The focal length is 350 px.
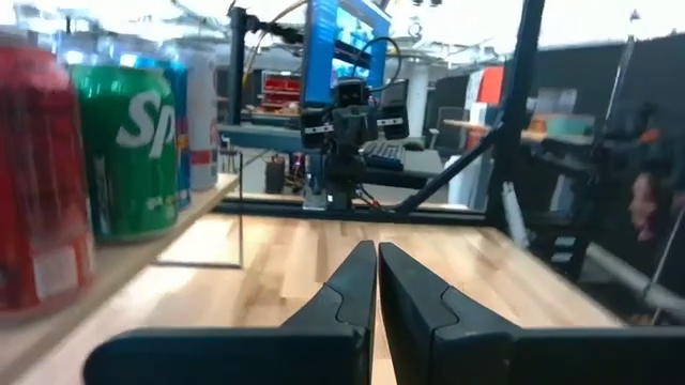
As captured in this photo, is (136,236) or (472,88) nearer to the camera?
(136,236)

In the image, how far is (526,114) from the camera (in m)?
0.731

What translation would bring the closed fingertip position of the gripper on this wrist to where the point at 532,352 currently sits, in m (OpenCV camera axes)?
(0.009, -0.003, -0.075)

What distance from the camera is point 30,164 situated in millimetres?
147

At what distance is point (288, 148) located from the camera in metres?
1.144

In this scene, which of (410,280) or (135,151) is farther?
(135,151)

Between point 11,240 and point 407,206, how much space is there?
0.696m

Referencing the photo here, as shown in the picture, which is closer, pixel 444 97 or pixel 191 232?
pixel 191 232

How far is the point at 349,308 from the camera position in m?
0.064

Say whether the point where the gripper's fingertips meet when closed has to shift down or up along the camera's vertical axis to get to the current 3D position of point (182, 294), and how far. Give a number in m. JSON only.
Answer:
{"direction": "down", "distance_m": 0.110}

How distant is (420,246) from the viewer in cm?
66.3

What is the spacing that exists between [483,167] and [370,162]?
37.5cm

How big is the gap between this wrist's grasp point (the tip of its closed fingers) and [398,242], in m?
0.576

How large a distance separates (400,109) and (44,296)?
0.541 metres

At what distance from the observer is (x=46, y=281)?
0.527ft

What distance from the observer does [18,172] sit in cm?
14.4

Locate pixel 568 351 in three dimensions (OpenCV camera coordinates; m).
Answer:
(0.023, 0.016, 0.035)

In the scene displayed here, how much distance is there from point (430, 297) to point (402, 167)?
1.049 meters

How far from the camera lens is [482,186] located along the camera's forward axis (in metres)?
0.835

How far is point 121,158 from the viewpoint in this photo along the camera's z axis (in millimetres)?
225

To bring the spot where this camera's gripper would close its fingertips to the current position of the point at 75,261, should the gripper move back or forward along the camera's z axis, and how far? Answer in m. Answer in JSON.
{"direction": "forward", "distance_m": 0.064}

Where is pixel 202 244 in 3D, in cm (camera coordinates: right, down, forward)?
(-24.7, 8.4, 59.9)

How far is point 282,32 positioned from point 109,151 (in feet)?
3.790

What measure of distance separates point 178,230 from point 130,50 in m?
0.197

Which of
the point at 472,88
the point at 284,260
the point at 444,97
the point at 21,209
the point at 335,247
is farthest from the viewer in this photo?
the point at 444,97

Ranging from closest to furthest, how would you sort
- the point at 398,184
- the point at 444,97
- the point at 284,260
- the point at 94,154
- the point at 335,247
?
the point at 94,154 < the point at 284,260 < the point at 335,247 < the point at 398,184 < the point at 444,97

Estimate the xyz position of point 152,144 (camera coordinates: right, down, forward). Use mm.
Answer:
(-132, -35, 235)
